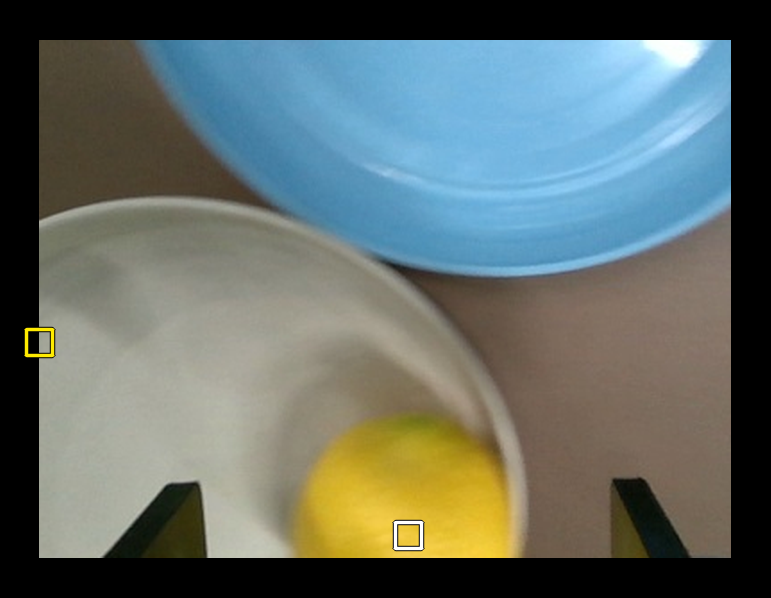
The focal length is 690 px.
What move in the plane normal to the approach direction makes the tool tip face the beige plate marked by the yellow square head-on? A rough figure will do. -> 12 cm to the left and 2 cm up should do it.
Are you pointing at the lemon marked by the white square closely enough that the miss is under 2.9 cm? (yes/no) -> yes
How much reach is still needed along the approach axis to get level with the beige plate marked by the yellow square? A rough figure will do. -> 5 cm more.
